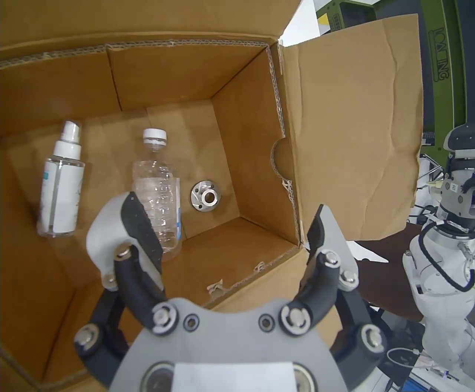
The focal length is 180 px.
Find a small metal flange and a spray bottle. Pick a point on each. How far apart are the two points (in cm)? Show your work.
Small metal flange: pixel (205, 196), depth ≈ 31.8 cm
Spray bottle: pixel (61, 185), depth ≈ 19.5 cm
Difference in the image plane ≈ 15.1 cm
Depth difference = 31.8 − 19.5 = 12.3 cm
Total distance = √(difference in the image plane² + depth difference²) = √(15.1² + 12.3²) = 19.5 cm
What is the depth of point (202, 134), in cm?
30.6
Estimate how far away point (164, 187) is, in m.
0.240
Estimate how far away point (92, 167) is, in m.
0.238
